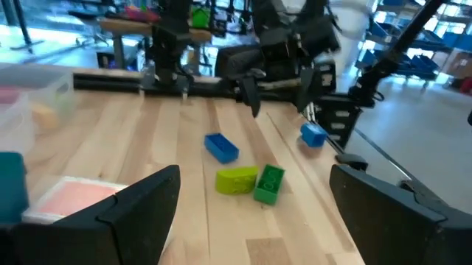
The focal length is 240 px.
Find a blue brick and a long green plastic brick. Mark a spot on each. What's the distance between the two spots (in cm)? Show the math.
Blue brick: at (222, 148), depth: about 40.6 cm
Long green plastic brick: at (268, 188), depth: about 33.4 cm
Gap in the image plane: about 8.6 cm
Depth gap = 40.6 - 33.4 = 7.2 cm
Total distance = sqrt(gap in the image plane^2 + depth gap^2) = sqrt(8.6^2 + 7.2^2) = 11.2 cm
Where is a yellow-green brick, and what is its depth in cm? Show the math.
Location: (234, 181)
Edges: (216, 182), (256, 179)
Span in the image = sqrt((256 - 216)^2 + (182 - 179)^2) = 40 px
Physical span: about 5.8 cm
Distance from the camera = focal length * physical span / span in the image = 240 * 5.8 / 40 = 34.8 cm
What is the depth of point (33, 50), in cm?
332.6
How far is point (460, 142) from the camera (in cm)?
273.4
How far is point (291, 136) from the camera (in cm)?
52.2
